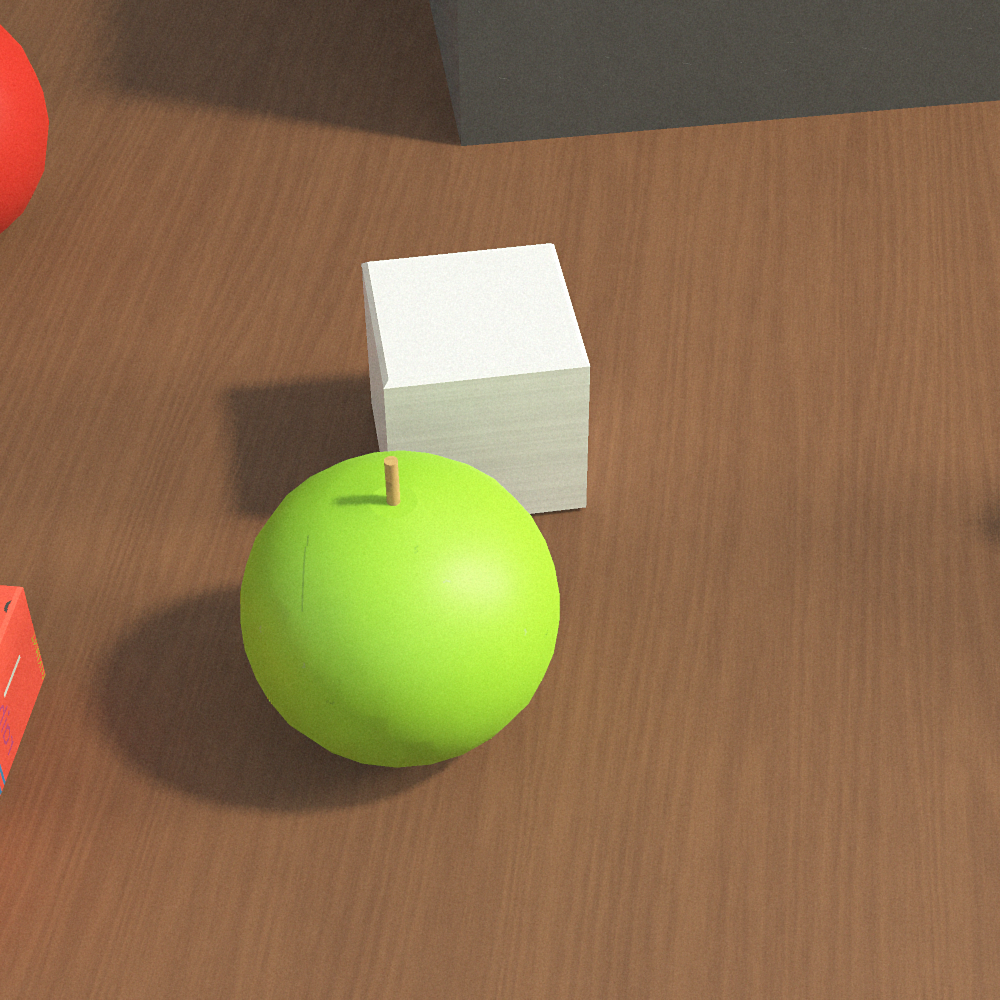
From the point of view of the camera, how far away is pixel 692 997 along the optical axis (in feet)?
1.14

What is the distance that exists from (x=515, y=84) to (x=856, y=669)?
0.685ft

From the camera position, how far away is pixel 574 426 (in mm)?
421

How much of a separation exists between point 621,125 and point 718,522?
0.16m

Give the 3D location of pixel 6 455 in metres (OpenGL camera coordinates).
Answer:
(-0.114, 0.010, -0.454)

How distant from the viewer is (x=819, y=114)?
1.818 feet

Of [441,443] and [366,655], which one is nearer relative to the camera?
[366,655]

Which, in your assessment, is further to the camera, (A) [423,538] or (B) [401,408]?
(B) [401,408]

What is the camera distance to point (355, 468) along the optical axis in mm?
369

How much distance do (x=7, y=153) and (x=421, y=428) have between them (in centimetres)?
14.0

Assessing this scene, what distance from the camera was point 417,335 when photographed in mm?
416

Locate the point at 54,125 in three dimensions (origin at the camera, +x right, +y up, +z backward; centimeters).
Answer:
(-12.6, 10.6, -55.4)

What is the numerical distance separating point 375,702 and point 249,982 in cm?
5.5

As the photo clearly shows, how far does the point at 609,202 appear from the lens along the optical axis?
20.66 inches

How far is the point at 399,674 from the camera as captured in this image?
1.150 ft

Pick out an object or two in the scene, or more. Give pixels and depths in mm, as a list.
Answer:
- cube [482, 368]: 408 mm

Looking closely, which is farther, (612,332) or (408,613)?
(612,332)

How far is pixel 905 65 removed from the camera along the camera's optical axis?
0.55 m
